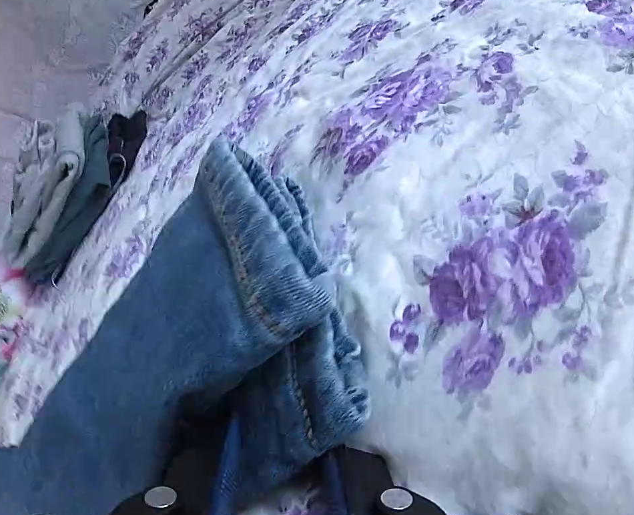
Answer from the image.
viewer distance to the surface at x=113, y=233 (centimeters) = 40.5
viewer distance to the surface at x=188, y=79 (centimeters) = 54.7
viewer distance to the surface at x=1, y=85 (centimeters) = 64.7
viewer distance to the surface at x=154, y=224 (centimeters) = 31.5
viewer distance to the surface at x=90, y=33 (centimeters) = 62.8
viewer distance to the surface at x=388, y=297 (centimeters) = 11.0
